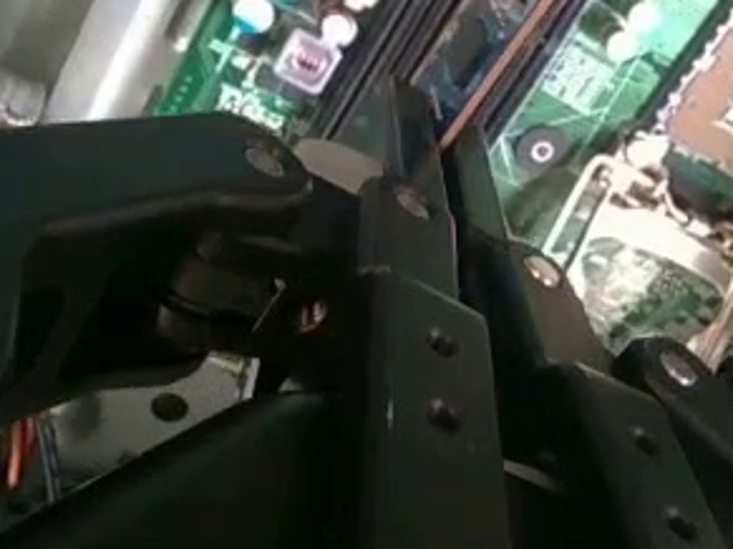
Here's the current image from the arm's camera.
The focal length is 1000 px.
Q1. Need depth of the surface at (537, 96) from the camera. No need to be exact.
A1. Estimated at 9 in.

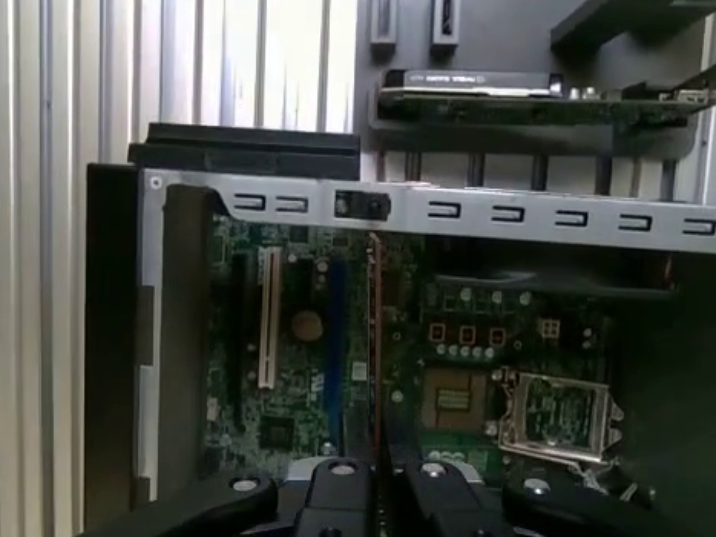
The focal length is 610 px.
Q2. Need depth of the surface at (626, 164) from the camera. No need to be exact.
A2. Estimated at 15 in.

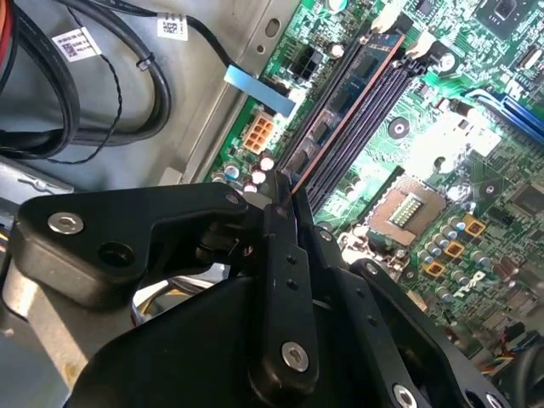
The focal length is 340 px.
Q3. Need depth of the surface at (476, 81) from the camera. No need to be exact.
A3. Estimated at 7 in.

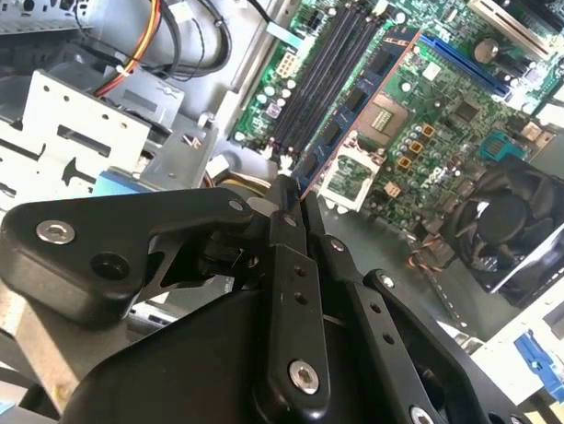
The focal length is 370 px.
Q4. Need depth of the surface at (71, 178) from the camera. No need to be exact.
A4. Estimated at 8 in.

